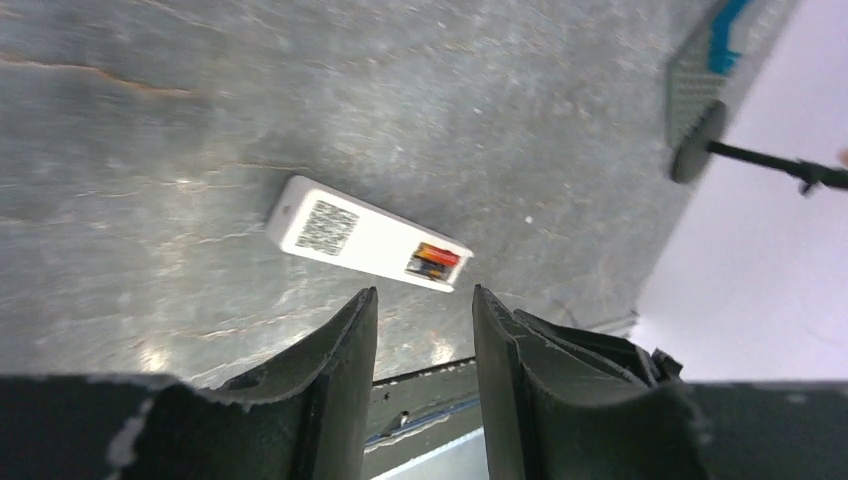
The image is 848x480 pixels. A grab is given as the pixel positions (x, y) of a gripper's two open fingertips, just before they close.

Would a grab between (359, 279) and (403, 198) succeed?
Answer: Yes

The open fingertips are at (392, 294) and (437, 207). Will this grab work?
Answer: Yes

